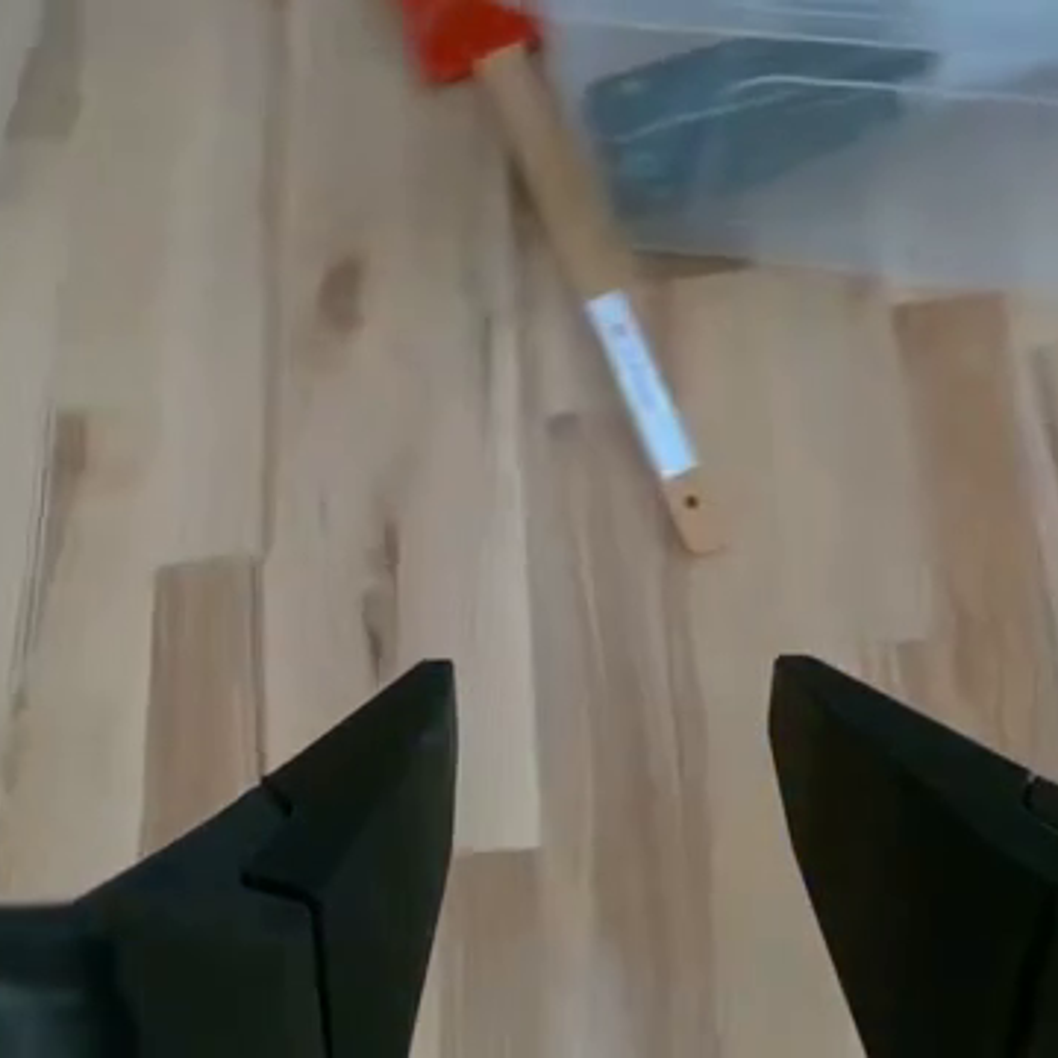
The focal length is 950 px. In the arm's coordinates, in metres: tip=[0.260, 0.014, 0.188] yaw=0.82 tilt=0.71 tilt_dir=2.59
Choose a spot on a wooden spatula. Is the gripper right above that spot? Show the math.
Wooden spatula: pixel (471, 42)
Spot straight below the gripper: (676, 793)
Error right in the picture ≈ -0.066 m
Error up in the picture ≈ 0.292 m
Picture right, in the arm's axes = (cos(yaw), sin(yaw)) = (cos(0.82), sin(0.82)) = (0.682, 0.731)
Picture up, in the arm's axes = (-sin(yaw), cos(yaw)) = (-0.731, 0.682)
Move = error right · picture right + error up · picture up = -0.066 · (0.682, 0.731) + 0.292 · (-0.731, 0.682) = (-0.258, 0.151) m
New position = tip + move = (0.260, 0.014) + (-0.258, 0.151) = (0.002, 0.165) m
Distance to move = √((-0.258)² + 0.151²) = 0.299 m
Lined up (within 0.02 m)? 0.299 ≥ 0.02, so no
